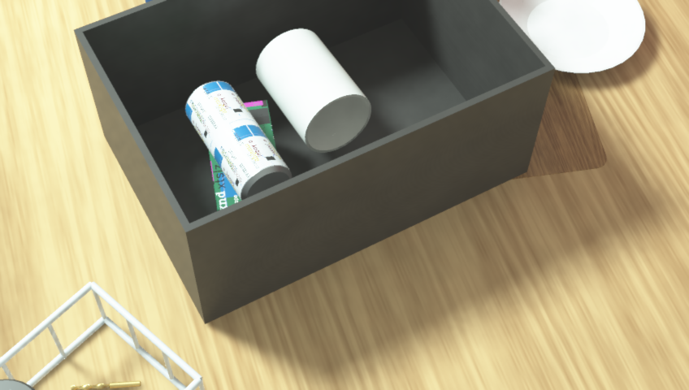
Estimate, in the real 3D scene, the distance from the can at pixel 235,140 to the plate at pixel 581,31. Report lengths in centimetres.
48

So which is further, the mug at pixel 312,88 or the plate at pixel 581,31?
plate

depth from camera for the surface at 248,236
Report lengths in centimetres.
95

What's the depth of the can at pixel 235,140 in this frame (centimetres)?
99

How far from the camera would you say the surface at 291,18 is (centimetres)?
116

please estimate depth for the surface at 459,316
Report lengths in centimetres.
104

